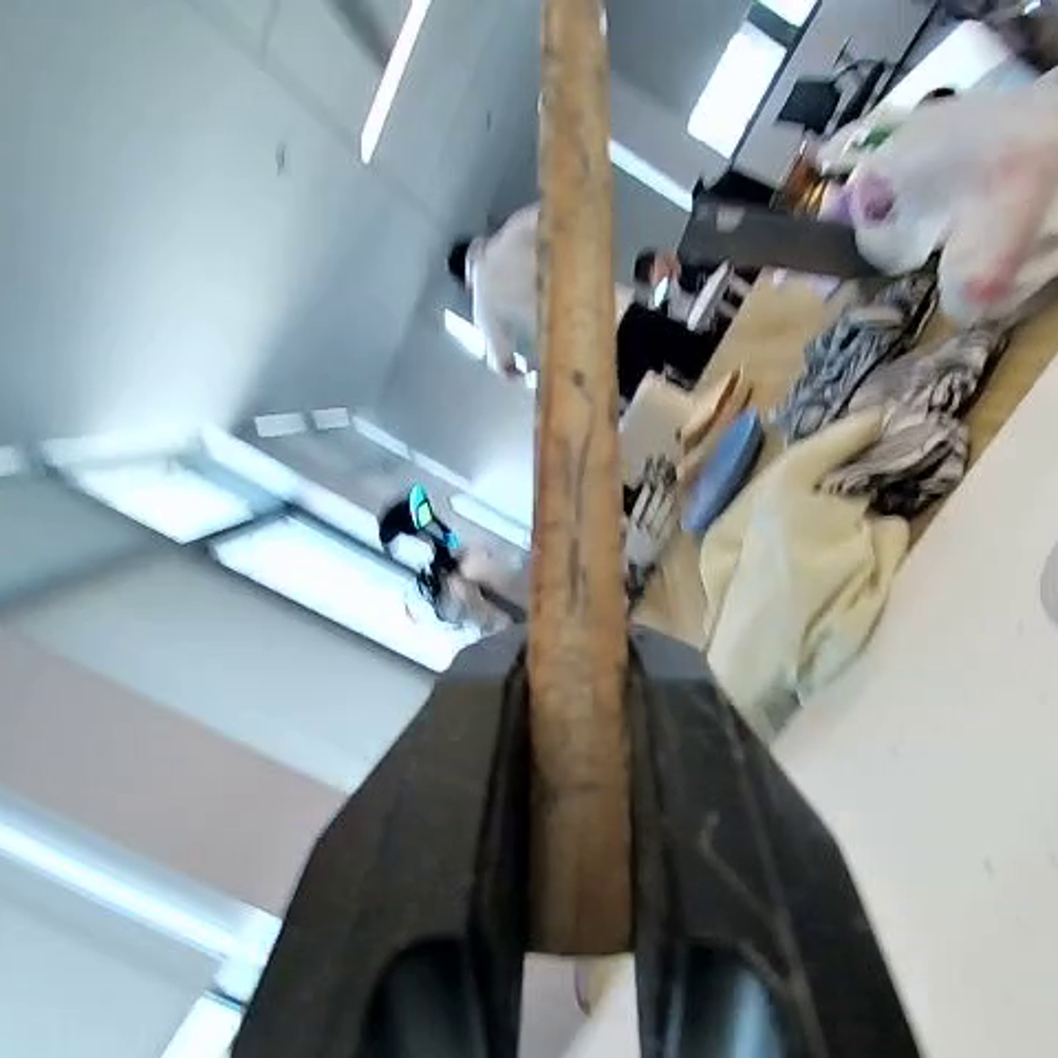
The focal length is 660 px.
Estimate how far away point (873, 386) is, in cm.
52.9
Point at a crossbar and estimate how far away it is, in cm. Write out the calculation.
Pixel: (571, 329)
Opposite edges: (537, 478), (619, 477)
Size in the image = √((619 − 537)² + (478 − 477)²) = 82 px
Physical size ≈ 1.1 cm
Distance = focal length × physical size ÷ size in the image = 660 × 1.1 ÷ 82 = 8.9 cm
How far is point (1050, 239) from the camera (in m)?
0.413
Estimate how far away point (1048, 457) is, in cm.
32.5
